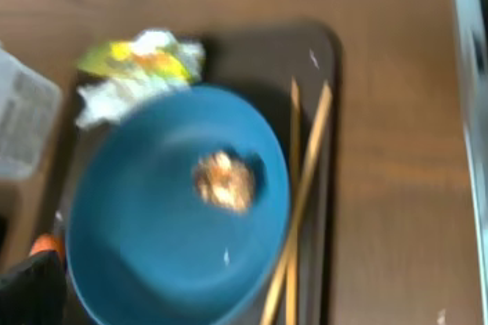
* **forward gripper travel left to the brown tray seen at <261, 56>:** 35.0cm
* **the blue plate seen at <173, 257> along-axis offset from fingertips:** 23.0cm
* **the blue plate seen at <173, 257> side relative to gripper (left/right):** left
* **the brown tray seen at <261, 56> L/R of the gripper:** left
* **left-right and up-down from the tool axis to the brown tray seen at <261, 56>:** 3.3cm left; 5.1cm down
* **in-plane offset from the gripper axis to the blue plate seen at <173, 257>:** 10.4cm left; 19.5cm down
